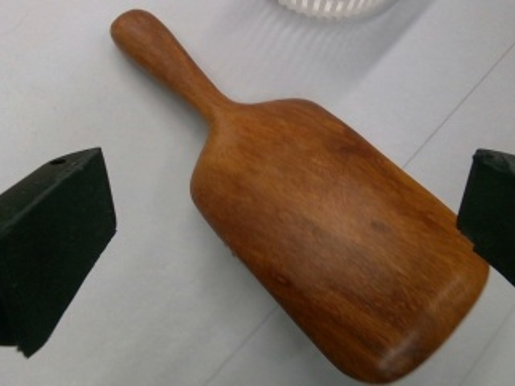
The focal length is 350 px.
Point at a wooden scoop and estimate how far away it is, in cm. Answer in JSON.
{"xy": [345, 238], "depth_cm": 14.1}
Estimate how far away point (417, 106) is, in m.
0.214
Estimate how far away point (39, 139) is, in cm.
19.7
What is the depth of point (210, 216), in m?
0.157
